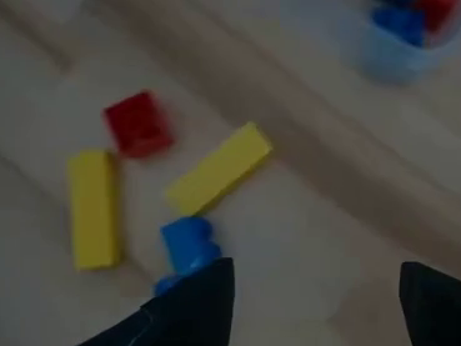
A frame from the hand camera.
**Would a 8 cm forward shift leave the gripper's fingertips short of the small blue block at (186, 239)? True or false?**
true

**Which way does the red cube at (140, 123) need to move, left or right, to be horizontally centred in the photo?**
right

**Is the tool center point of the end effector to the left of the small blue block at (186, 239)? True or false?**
false

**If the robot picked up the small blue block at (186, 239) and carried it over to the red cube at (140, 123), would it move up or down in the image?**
up

